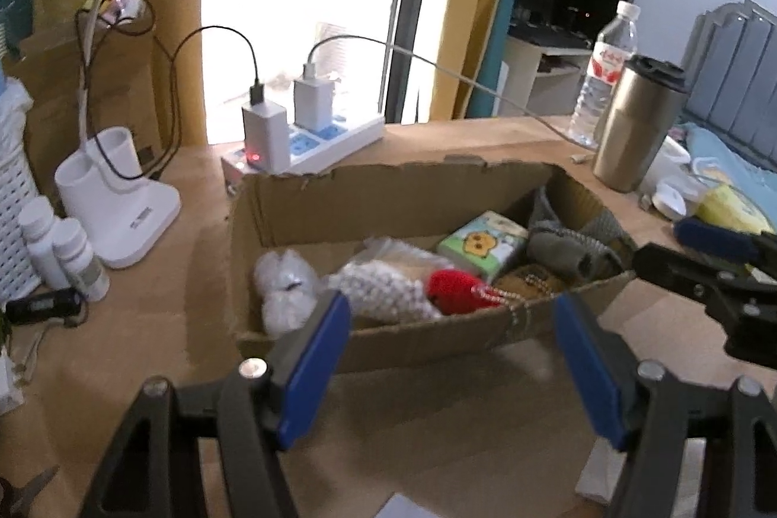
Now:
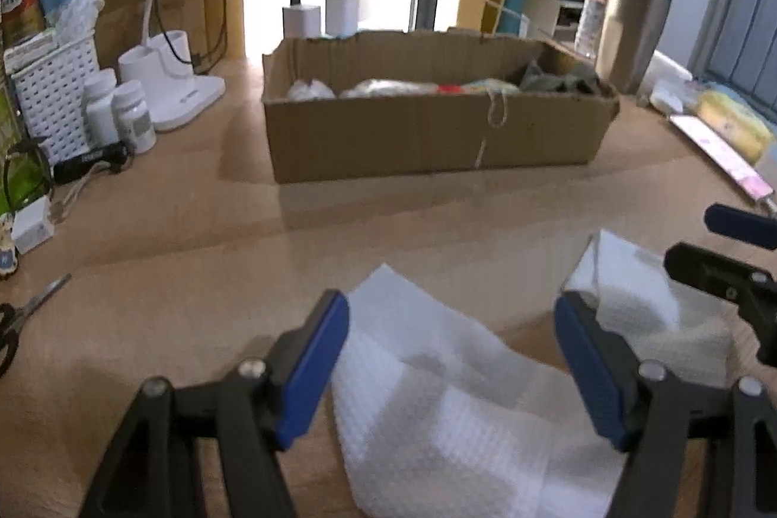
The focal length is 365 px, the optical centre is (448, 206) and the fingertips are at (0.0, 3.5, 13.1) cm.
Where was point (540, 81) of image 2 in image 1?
[560, 247]
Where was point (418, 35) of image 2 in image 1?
[407, 164]
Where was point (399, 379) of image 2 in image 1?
out of view
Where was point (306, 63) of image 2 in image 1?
[274, 212]
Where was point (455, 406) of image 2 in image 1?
out of view
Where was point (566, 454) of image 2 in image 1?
out of view
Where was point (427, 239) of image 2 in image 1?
[436, 455]
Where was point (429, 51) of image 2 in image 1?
[419, 187]
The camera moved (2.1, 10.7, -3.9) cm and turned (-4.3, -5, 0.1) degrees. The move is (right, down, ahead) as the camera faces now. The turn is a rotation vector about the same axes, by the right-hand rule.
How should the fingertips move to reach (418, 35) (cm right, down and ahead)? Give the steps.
Same point in image 1: (407, 164)
Lens distortion: too large to triangulate
Depth ~ 30.0 cm
Right of the camera ~ -2.6 cm
Down from the camera ~ -15.3 cm
Offset = (right, down, depth) - fingertips = (-2.6, -15.3, 30.0) - (0.0, 3.5, 13.1) = (-2.6, -18.8, 16.9) cm
Between the fingers? no
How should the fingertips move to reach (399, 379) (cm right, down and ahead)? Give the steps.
Same point in image 1: out of view, so can't triangulate
Depth ~ 14.4 cm
Right of the camera ~ -2.1 cm
Down from the camera ~ 7.5 cm
Offset = (right, down, depth) - fingertips = (-2.1, 7.5, 14.4) - (0.0, 3.5, 13.1) = (-2.1, 4.0, 1.3) cm
Between the fingers? no
